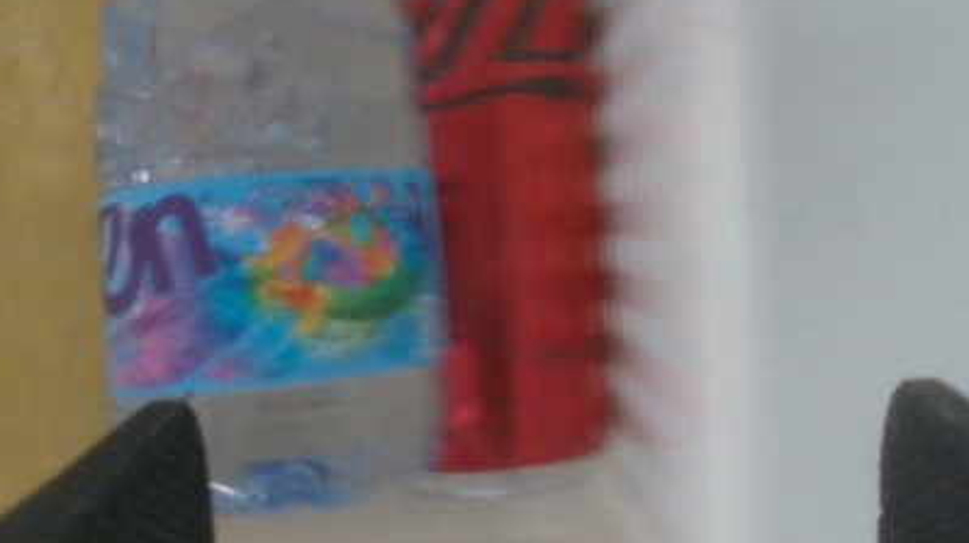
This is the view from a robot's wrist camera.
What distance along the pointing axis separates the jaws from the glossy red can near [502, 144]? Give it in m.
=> Around 0.142 meters forward.
